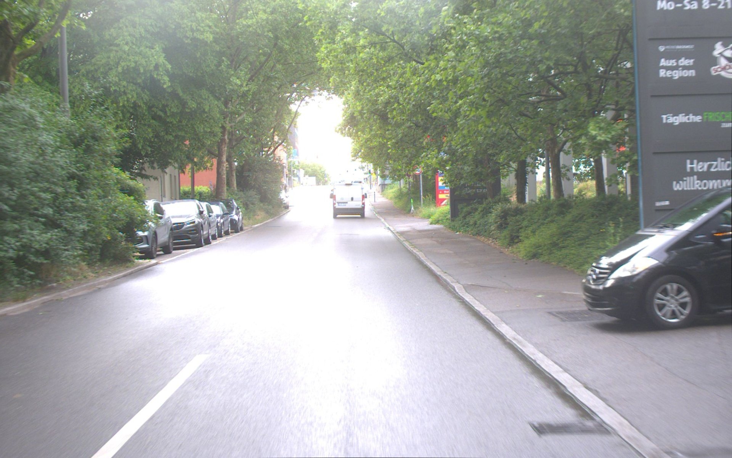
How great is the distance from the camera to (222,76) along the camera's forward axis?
62.7 metres

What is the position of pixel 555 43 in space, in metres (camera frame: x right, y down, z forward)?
(3.64, -3.41, 24.81)

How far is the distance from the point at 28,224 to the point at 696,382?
444 inches

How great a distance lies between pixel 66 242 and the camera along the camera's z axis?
69.8 ft

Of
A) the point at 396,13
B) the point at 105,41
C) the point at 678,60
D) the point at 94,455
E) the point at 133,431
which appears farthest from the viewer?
the point at 105,41

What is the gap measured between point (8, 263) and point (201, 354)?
29.1 feet

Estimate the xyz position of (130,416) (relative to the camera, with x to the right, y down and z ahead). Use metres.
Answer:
(-1.70, 1.39, 9.53)

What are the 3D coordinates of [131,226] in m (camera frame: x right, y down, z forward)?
(-5.40, 0.06, 30.36)

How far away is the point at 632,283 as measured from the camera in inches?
554

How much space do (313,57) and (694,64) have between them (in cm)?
5377

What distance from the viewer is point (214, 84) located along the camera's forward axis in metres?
63.9

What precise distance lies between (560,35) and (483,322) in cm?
1020

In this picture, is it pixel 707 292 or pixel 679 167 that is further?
pixel 679 167

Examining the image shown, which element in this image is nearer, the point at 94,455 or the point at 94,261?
the point at 94,455

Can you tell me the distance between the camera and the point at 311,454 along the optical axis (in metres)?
8.01

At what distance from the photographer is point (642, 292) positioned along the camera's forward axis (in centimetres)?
1405

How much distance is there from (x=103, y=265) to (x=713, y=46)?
43.1ft

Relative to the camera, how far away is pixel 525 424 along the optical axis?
9.17m

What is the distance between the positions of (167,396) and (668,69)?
42.8ft

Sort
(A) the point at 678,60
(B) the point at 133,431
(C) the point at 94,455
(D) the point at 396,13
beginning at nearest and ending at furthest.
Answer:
(C) the point at 94,455 < (B) the point at 133,431 < (A) the point at 678,60 < (D) the point at 396,13

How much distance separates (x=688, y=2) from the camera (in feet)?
69.3

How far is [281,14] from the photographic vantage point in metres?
61.4

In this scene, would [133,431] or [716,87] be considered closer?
[133,431]
